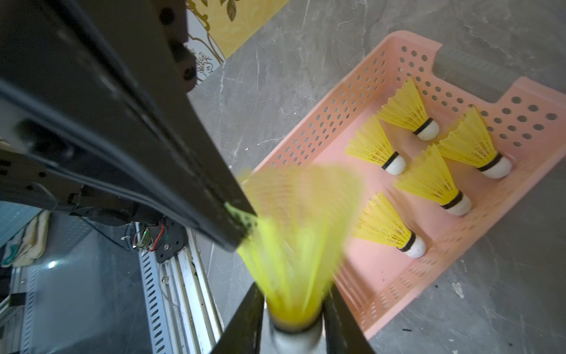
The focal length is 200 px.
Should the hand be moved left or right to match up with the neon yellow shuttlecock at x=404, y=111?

right

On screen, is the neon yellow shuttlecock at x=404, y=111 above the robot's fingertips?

yes

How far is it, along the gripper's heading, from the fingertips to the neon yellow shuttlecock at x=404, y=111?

around 0.21 m

